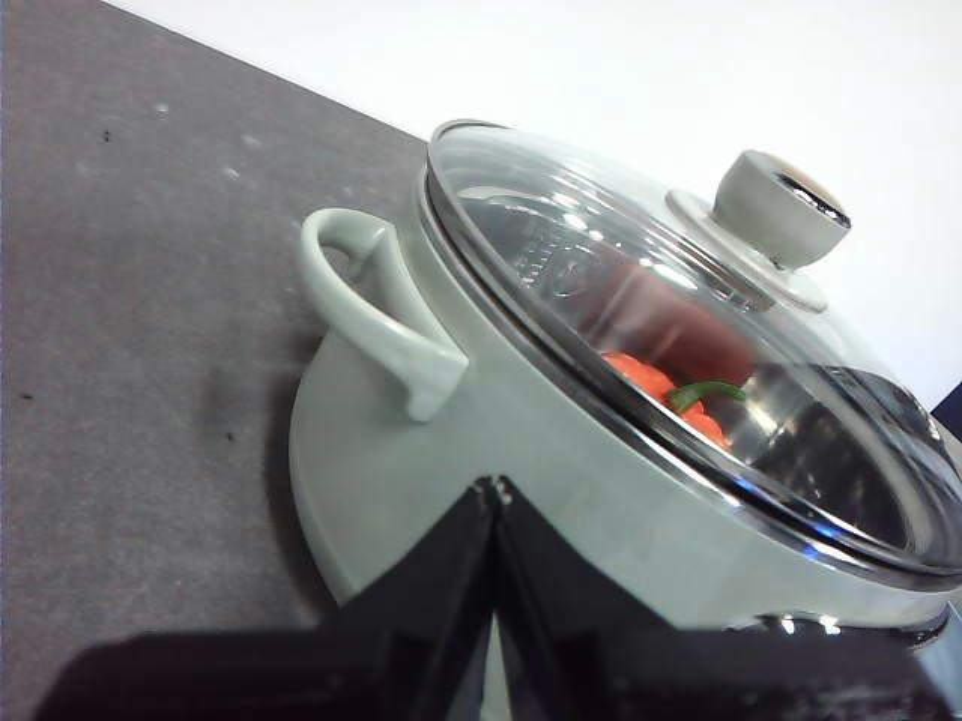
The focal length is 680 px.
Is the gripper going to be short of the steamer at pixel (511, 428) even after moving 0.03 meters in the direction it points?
yes
